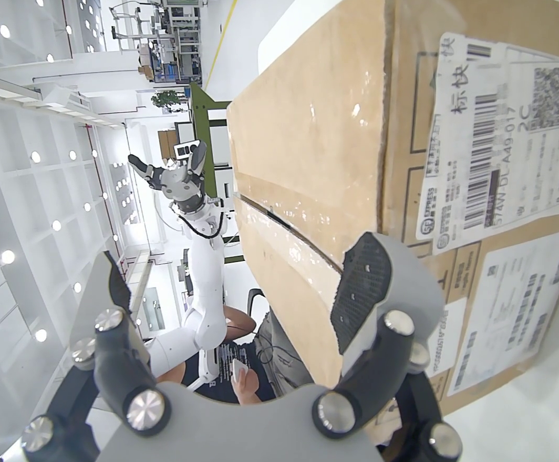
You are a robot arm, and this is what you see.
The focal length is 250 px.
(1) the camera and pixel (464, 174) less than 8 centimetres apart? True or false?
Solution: false
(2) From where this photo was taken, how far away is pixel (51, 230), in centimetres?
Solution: 433.7 centimetres.
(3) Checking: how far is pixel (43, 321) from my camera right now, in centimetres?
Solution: About 382.0 centimetres from the camera.
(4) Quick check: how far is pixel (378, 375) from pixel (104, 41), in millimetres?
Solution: approx 7513 millimetres
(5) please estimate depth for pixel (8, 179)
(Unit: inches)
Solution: Pixel (8, 179) sits about 139.2 inches away.
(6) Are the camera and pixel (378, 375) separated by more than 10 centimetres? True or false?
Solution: false
